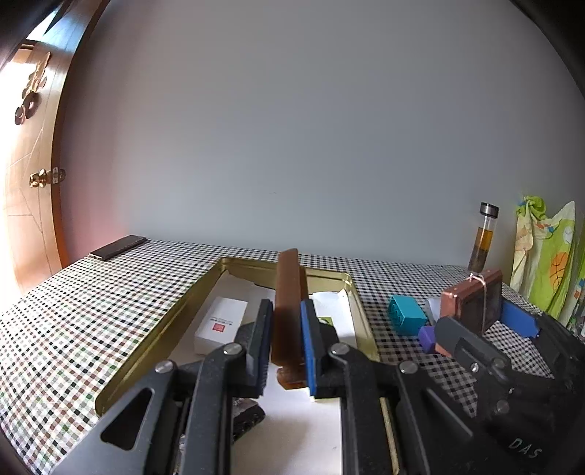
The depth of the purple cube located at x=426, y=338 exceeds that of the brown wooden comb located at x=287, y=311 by 10.3 cm.
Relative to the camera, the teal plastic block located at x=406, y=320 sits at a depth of 25.1 cm.
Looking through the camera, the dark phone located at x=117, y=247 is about 42.6 cm away.
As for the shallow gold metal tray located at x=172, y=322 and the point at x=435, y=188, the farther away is the point at x=435, y=188.
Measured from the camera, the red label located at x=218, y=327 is 20.7 cm away.
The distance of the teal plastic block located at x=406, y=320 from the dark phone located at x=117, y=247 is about 59.7 cm.
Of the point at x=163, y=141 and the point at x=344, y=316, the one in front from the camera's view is the point at x=344, y=316.
